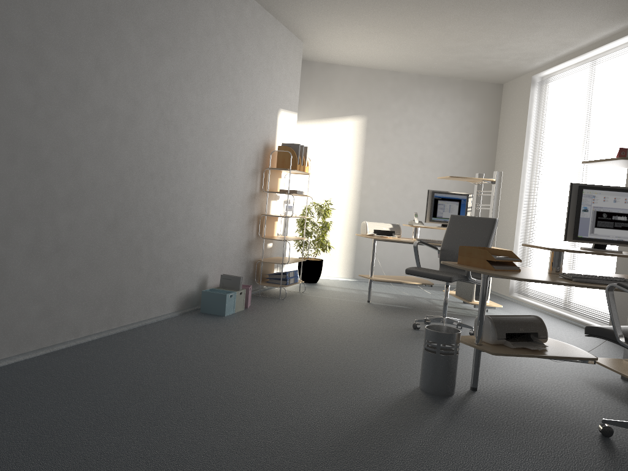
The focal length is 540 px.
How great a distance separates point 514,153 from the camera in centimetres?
735

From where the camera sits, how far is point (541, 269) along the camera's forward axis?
3.58 metres

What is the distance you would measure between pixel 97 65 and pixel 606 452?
3584mm

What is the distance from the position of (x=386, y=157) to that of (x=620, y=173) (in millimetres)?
3053

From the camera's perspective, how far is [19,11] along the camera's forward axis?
9.55 ft

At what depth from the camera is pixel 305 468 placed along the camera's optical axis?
213 cm

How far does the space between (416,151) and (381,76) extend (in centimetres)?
116

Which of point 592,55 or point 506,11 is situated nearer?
point 506,11

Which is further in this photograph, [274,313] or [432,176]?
[432,176]

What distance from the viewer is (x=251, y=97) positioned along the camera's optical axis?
552cm

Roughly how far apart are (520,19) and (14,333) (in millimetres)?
5075

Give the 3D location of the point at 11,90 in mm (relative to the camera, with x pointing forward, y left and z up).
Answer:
(2910, 1620, 776)

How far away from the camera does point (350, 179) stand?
7661mm

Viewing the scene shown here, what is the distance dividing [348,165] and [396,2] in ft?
9.20

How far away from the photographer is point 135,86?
3839 mm

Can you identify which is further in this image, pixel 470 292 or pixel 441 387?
pixel 470 292

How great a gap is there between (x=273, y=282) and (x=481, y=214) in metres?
3.59

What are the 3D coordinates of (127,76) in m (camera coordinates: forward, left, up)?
(3.76, 1.29, 1.10)

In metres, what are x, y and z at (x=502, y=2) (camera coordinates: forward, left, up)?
(4.92, -1.70, 2.10)

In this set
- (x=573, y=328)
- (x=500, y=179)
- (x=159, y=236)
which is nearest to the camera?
(x=159, y=236)

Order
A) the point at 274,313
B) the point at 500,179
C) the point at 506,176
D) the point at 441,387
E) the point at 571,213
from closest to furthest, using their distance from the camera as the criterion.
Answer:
the point at 441,387
the point at 571,213
the point at 274,313
the point at 500,179
the point at 506,176

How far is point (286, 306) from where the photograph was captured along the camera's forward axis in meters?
5.38

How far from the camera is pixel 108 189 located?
12.1ft
